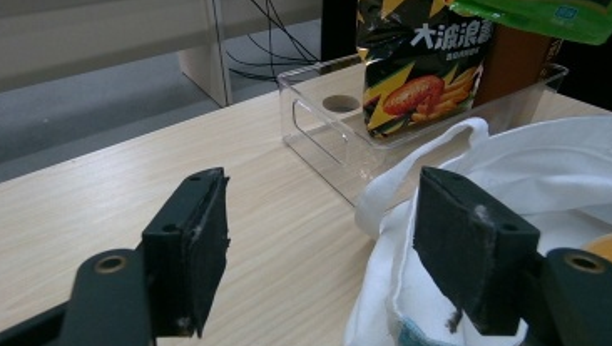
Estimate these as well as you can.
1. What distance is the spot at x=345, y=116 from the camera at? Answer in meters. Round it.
That's 0.45 meters.
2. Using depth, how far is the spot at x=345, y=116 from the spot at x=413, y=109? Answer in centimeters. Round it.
Around 10 centimeters.
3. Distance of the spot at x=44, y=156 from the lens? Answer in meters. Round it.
It's roughly 1.44 meters from the lens.
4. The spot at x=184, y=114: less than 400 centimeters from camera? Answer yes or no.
yes
